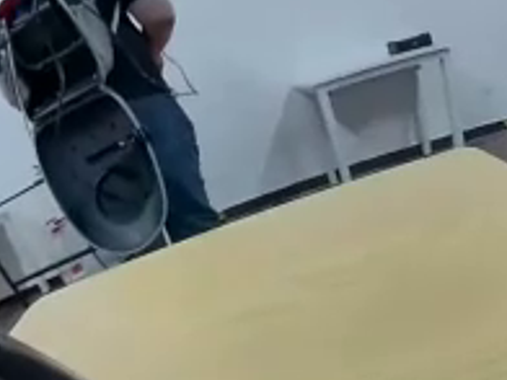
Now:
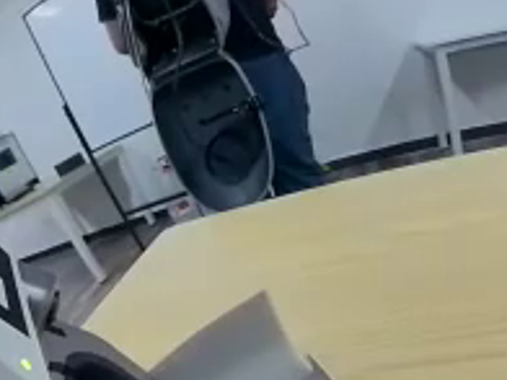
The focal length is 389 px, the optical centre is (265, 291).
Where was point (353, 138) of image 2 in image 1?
[244, 185]
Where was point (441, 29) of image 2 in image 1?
[319, 70]
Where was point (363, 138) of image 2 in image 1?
[254, 183]
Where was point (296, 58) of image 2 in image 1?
[182, 102]
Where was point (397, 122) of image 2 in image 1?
[285, 164]
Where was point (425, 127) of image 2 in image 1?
[314, 166]
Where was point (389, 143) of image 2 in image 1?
[280, 185]
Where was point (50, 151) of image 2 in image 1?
out of view
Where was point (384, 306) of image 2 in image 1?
[295, 379]
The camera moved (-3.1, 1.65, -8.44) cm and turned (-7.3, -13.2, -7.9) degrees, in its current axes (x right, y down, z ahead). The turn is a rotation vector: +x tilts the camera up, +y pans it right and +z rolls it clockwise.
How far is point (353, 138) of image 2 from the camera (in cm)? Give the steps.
Match in image 1: (244, 185)
Lens distortion: too large to triangulate
Depth ≈ 291.2 cm
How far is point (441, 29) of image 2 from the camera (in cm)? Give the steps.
Match in image 1: (319, 70)
Lens distortion: too large to triangulate
Depth ≈ 231.9 cm
